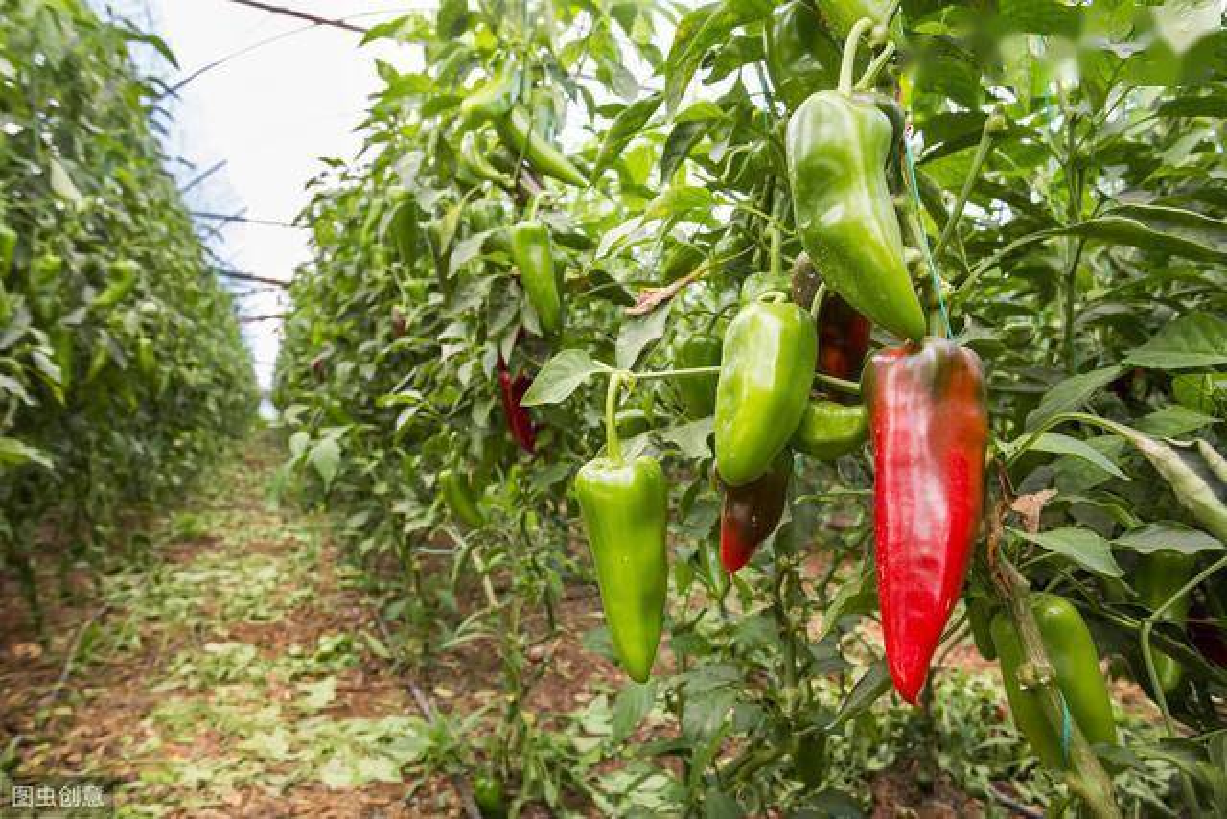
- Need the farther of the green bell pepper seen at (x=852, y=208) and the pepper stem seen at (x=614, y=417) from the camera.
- The pepper stem
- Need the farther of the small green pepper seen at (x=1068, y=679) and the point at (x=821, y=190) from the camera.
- The small green pepper seen at (x=1068, y=679)
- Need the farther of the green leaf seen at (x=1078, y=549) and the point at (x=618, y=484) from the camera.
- The point at (x=618, y=484)
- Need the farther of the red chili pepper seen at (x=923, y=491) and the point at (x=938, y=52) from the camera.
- The point at (x=938, y=52)
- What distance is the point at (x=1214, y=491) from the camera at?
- 0.352 m
